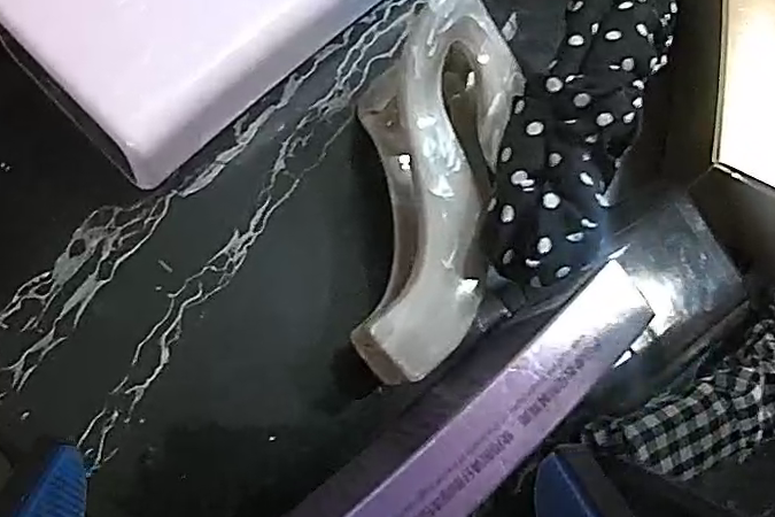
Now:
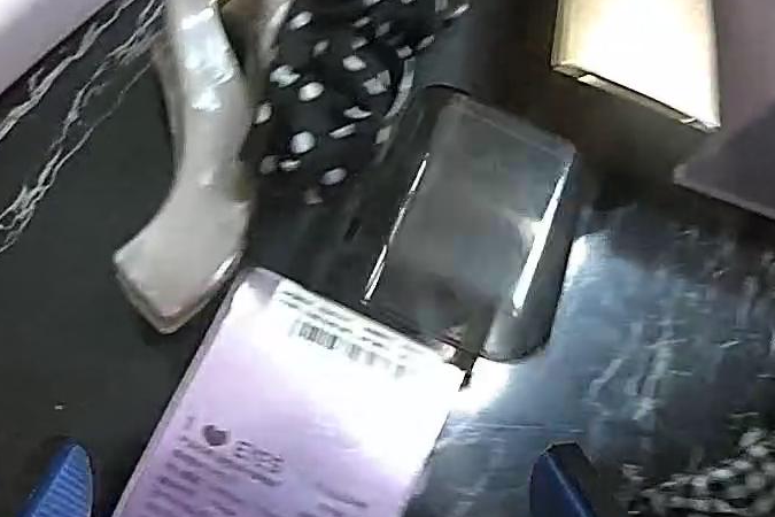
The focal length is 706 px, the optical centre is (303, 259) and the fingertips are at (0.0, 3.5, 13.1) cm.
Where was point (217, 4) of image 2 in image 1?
[444, 92]
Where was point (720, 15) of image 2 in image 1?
out of view
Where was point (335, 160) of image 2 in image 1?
[565, 260]
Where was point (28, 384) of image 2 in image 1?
[241, 418]
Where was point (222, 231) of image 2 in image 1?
[461, 311]
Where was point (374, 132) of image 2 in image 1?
[598, 238]
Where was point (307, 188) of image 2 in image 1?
[533, 277]
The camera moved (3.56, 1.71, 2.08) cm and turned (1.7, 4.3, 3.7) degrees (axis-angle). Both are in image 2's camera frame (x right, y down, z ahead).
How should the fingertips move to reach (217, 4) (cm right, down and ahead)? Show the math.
In image 1: (444, 92)
Lens distortion: small
Without the rotation = (444, 92) rotated by (-1.7, -4.3, -3.7) degrees = (379, 109)
Parallax in x = 379 - 217 = 162 px
Pixels from centre = 379 - 303 = 76 px
Depth = (focal length * move right - pixels from centre * move ahead) / parallax = (706 * 3.56 - 76 * 2.08) / 162 = (2513.36 - 158.08) / 162 = 2355.28 / 162 = 14.5 cm
Right of the camera: about -1.9 cm
Down from the camera: about -5.5 cm
Offset = (right, down, depth) - fingertips = (-1.9, -5.5, 14.5) - (0.0, 3.5, 13.1) = (-1.9, -9.0, 1.4) cm
Between the fingers? no
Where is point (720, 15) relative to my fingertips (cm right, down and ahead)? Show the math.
In image 1: out of view, so can't triangulate
Depth by eye: about 16.7 cm
Right of the camera: about 11.9 cm
Down from the camera: about -6.9 cm
Offset = (right, down, depth) - fingertips = (11.9, -6.9, 16.7) - (0.0, 3.5, 13.1) = (11.9, -10.4, 3.6) cm
Between the fingers? no
